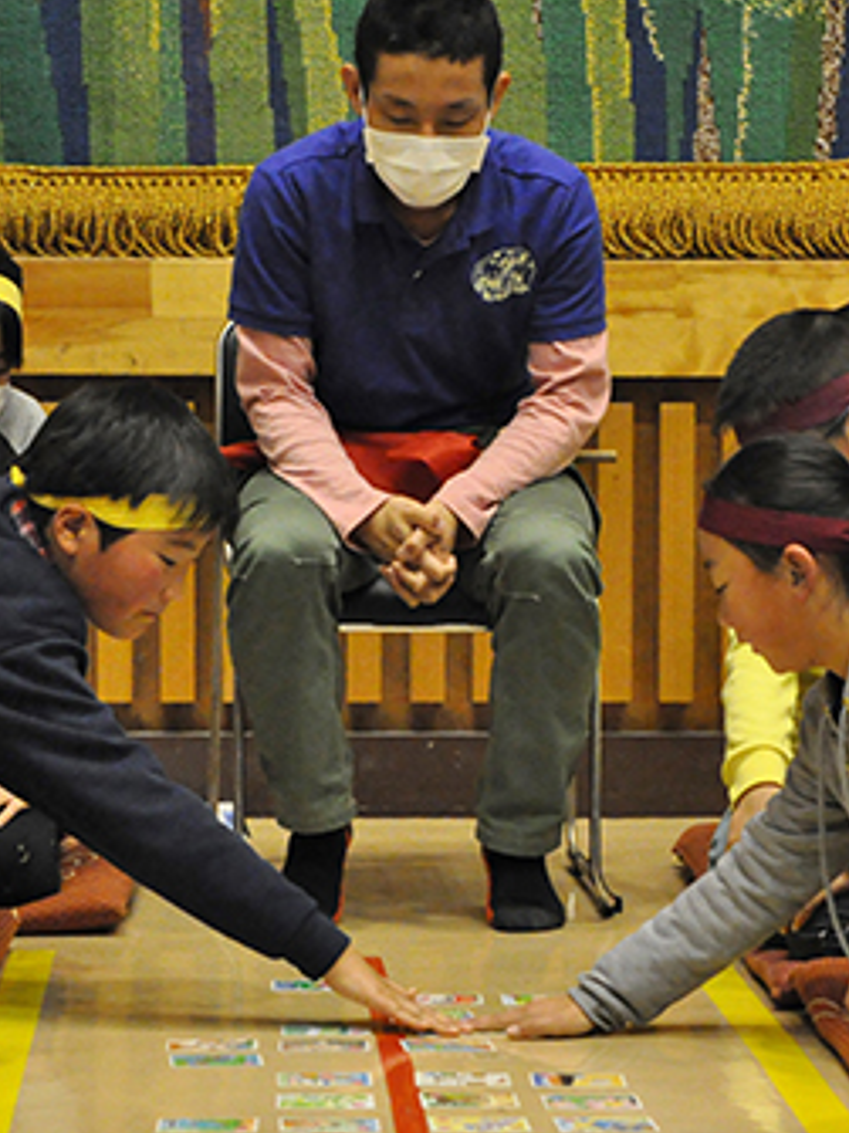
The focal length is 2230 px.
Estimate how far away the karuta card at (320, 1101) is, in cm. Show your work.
Edges: (275, 1101), (377, 1101)
Physical span ≈ 10.5 cm
Apparent span = 377 - 275 = 102 px
Depth = focal length * physical span / apparent span = 2230 * 10.5 / 102 = 229.6 cm
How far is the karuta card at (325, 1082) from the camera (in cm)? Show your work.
Edges: (276, 1081), (374, 1079)
Physical span ≈ 10.5 cm
Apparent span = sqrt((374 - 276)^2 + (1081 - 1079)^2) = 98 px
Depth = focal length * physical span / apparent span = 2230 * 10.5 / 98 = 238.9 cm
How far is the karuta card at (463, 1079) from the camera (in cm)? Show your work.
Edges: (415, 1079), (511, 1079)
Physical span ≈ 10.3 cm
Apparent span = 511 - 415 = 96 px
Depth = focal length * physical span / apparent span = 2230 * 10.3 / 96 = 239.3 cm
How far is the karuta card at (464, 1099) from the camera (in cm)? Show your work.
Edges: (420, 1100), (520, 1101)
Physical span ≈ 10.3 cm
Apparent span = sqrt((520 - 420)^2 + (1101 - 1100)^2) = 100 px
Depth = focal length * physical span / apparent span = 2230 * 10.3 / 100 = 229.7 cm
